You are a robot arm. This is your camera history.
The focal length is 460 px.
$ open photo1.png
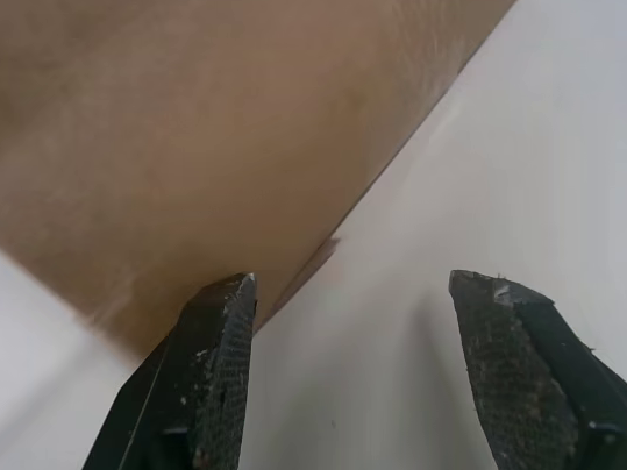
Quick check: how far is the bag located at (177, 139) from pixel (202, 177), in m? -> around 0.009 m
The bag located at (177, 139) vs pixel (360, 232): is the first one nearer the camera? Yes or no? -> yes
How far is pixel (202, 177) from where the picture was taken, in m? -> around 0.089 m
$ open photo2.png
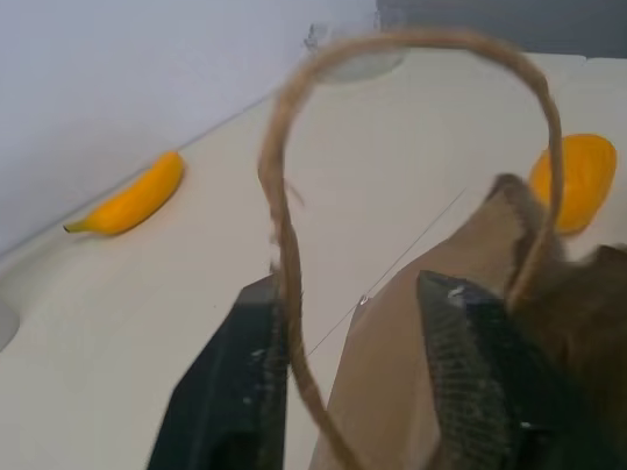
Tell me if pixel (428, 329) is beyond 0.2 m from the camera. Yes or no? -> no
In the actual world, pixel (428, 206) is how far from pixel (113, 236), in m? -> around 0.346 m
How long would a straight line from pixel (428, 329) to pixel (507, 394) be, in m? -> around 0.029 m
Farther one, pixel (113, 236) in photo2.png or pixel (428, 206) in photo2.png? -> pixel (113, 236) in photo2.png
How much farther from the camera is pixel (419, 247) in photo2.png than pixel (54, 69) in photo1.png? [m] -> 0.312 m
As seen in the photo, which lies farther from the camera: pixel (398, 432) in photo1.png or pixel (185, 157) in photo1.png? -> pixel (398, 432) in photo1.png
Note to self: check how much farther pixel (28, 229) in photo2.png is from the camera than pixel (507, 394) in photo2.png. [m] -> around 0.535 m
